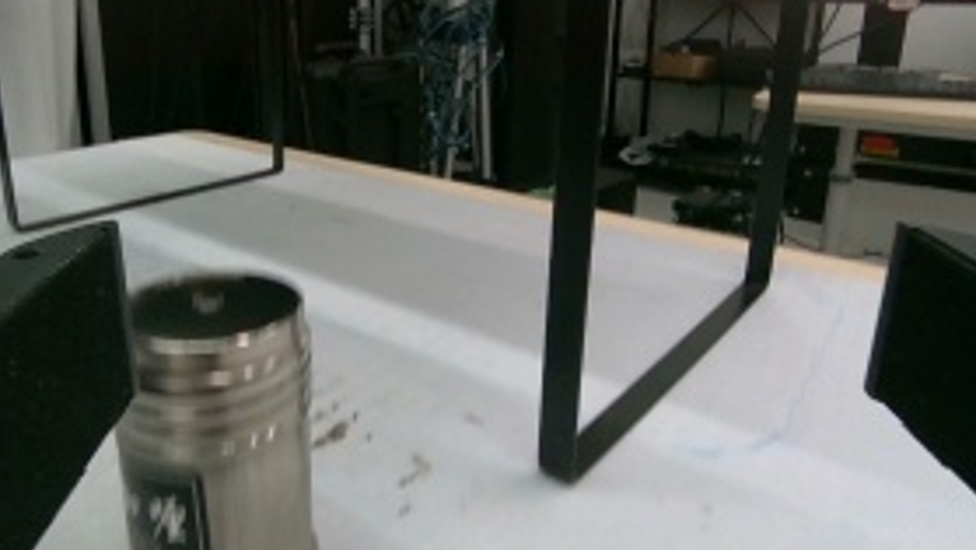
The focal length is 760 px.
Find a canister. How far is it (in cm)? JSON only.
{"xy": [218, 453], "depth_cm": 14.5}
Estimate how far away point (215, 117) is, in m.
2.275
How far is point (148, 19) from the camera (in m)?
2.069
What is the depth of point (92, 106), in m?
2.003
